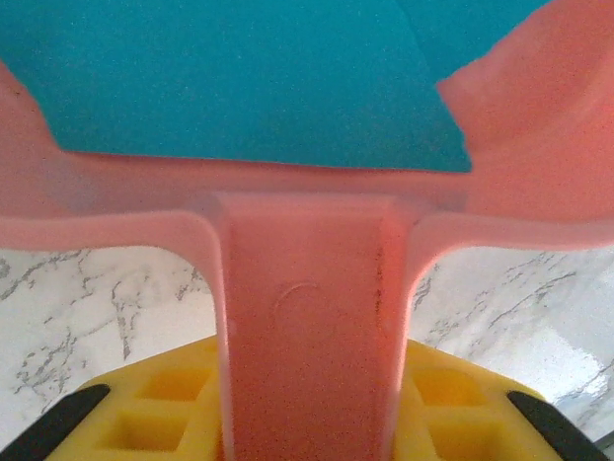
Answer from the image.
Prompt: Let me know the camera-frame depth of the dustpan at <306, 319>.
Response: 2.3 in

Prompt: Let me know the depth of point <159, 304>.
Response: 4.2 in

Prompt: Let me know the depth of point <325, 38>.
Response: 3.1 in

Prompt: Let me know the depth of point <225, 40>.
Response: 3.1 in

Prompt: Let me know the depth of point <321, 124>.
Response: 3.4 in

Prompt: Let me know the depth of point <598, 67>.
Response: 3.2 in

